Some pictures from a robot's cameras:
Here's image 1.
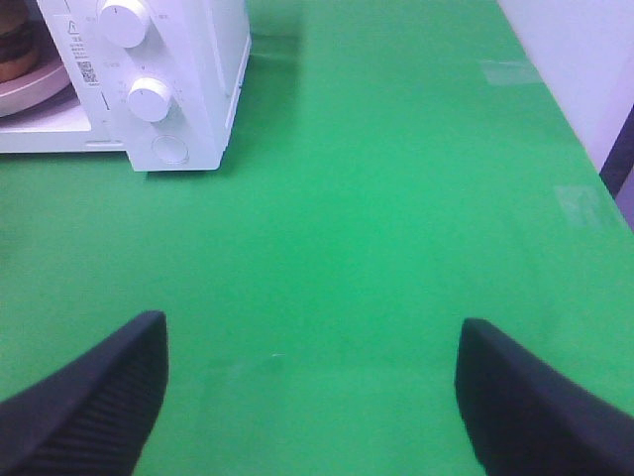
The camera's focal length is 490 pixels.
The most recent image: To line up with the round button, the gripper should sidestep left.
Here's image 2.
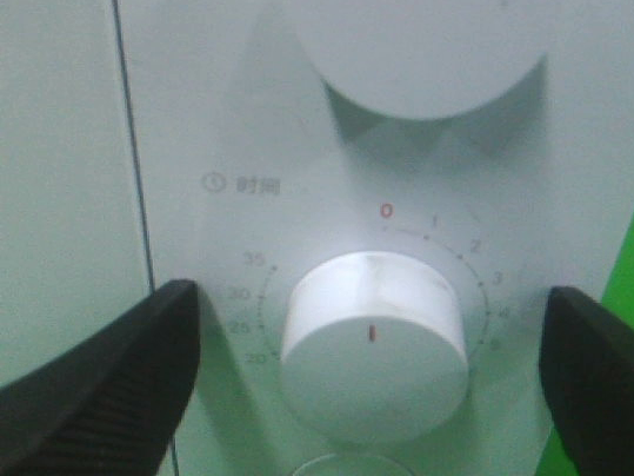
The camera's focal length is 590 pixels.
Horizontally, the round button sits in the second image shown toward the right.
